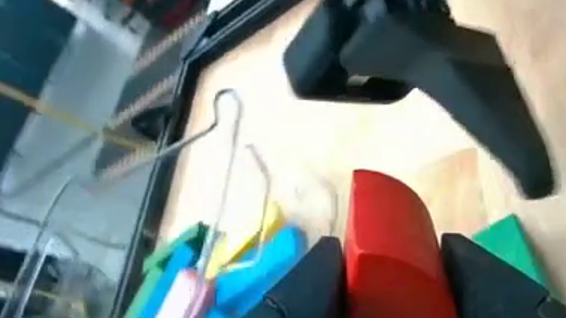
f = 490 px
Measure the point at (356, 153) to the red block seen at (389, 281), straight line.
A. 57.8 centimeters
B. 40.7 centimeters
C. 28.7 centimeters
D. 20.2 centimeters
-> C. 28.7 centimeters
For my depth test, please say which of the red block seen at (389, 281) and the point at (406, 44) is the farther object.
A. the red block seen at (389, 281)
B. the point at (406, 44)
-> B. the point at (406, 44)
Along the optical axis, what's the offset from the point at (472, 309) to the point at (356, 153)?
A. 29.2 centimeters
B. 47.4 centimeters
-> A. 29.2 centimeters
Has the point at (415, 70) got more than 11 centimeters of space between it and the camera?
A. No
B. Yes
-> B. Yes
Say the depth of the point at (6, 66).
A. 428.1 centimeters
B. 1325.0 centimeters
C. 753.1 centimeters
D. 243.3 centimeters
-> A. 428.1 centimeters
